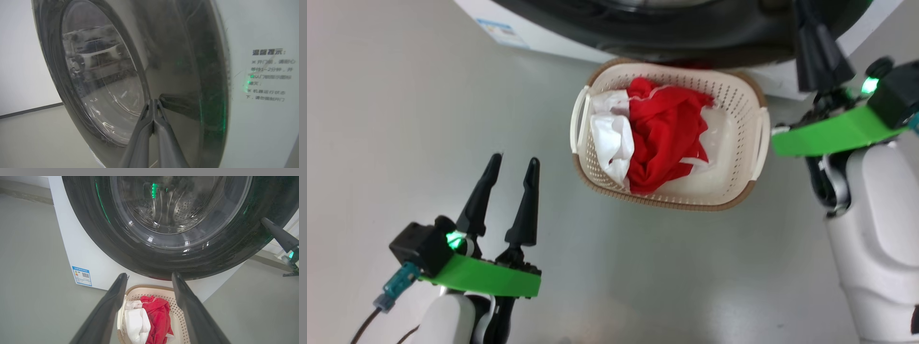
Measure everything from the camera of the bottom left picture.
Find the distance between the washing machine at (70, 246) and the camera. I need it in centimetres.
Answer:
roughly 37.8 cm
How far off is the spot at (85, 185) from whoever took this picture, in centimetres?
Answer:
roughly 24.5 cm
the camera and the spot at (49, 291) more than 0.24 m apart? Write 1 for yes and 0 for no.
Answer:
1
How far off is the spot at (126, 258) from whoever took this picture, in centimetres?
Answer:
roughly 33.8 cm
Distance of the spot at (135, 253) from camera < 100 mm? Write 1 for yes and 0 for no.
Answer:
0
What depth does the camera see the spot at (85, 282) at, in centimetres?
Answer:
roughly 49.9 cm
